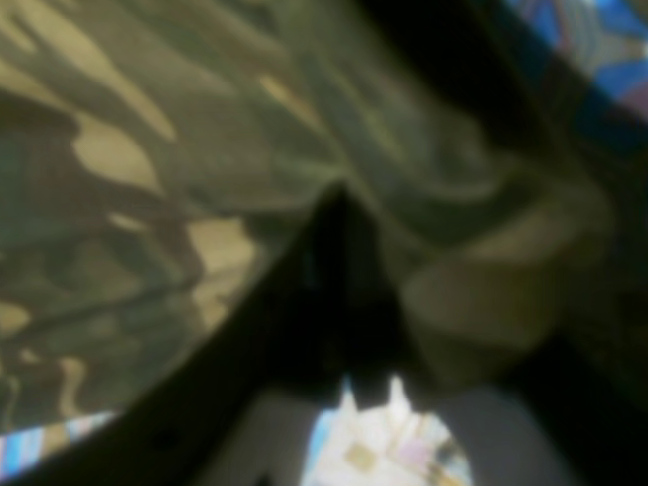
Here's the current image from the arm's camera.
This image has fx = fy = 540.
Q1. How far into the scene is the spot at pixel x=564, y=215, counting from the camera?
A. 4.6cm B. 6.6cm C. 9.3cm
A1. C.

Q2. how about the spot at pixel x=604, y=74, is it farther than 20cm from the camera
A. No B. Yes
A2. A.

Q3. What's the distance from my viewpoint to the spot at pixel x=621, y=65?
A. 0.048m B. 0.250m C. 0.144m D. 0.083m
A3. D.

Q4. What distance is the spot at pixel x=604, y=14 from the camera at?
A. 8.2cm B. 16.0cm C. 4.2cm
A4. A.

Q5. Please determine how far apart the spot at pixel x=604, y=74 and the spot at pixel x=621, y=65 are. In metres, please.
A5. 0.003m.

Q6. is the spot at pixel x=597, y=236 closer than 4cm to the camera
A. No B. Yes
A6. A.

